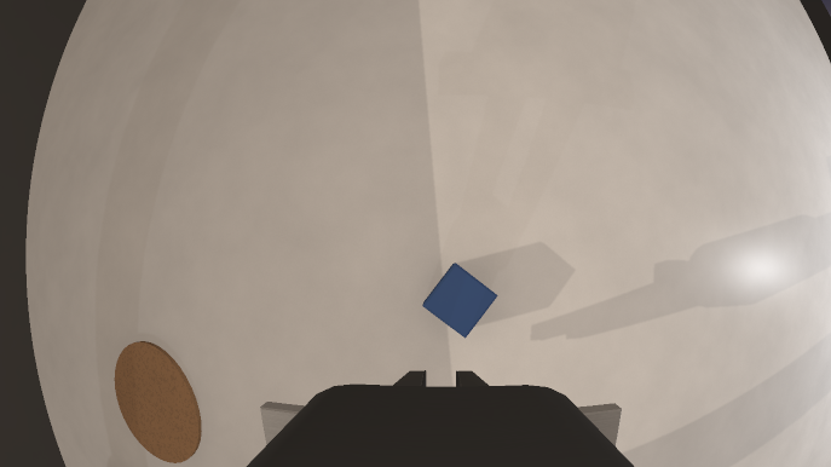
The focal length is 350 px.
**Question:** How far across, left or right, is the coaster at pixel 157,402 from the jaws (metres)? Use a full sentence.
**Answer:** The side offset from the fingertips to the coaster at pixel 157,402 works out to 0.208 metres to the left.

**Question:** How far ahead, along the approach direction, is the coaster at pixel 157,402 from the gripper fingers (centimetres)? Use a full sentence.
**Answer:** Measured along the approach axis, the fingertips are short of the coaster at pixel 157,402 by 2.3 centimetres.

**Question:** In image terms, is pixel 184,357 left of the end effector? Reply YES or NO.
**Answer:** YES.

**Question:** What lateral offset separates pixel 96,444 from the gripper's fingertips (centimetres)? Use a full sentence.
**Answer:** The left-right offset of pixel 96,444 with respect to the end effector is 33.3 centimetres to the left.

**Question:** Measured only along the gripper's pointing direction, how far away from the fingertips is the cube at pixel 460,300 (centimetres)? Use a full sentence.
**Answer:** The remaining forward travel before the fingers are even with the cube at pixel 460,300 is 0.8 centimetres.

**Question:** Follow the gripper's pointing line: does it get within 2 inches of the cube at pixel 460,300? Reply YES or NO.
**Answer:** YES.

